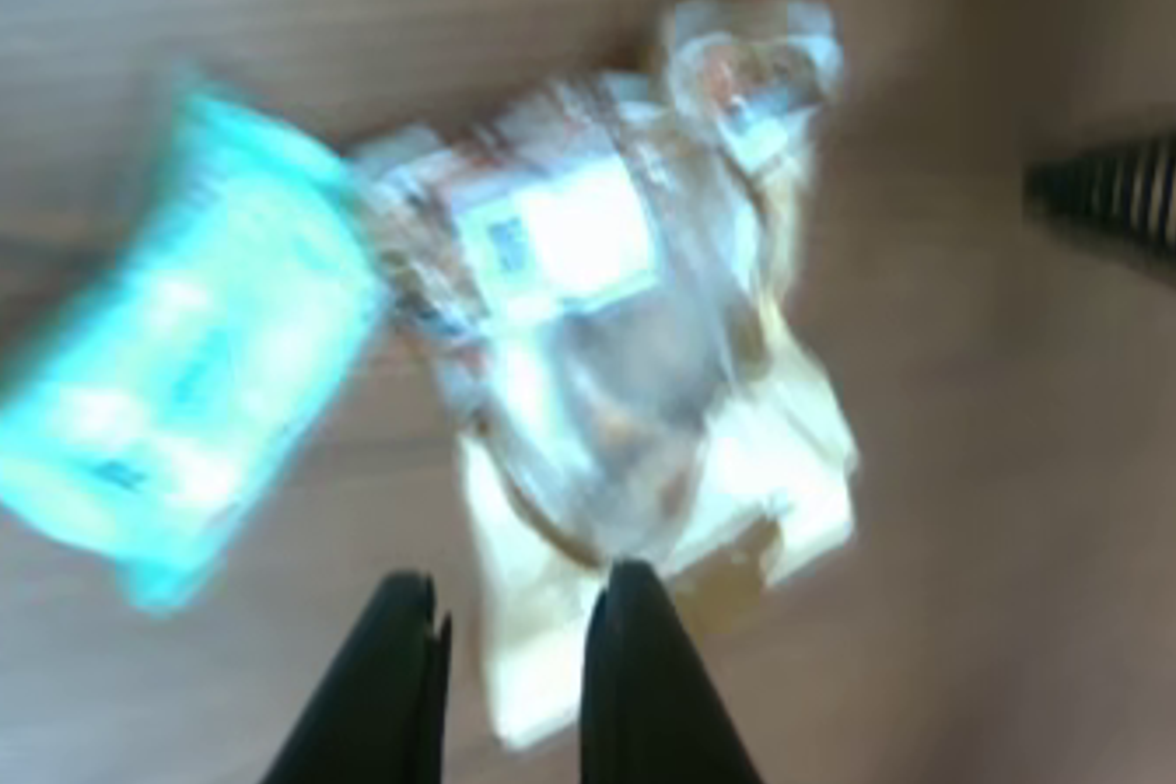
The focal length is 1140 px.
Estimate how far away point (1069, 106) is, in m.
0.440
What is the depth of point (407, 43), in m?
0.312
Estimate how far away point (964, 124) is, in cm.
41.5
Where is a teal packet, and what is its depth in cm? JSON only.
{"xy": [176, 383], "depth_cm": 27.1}
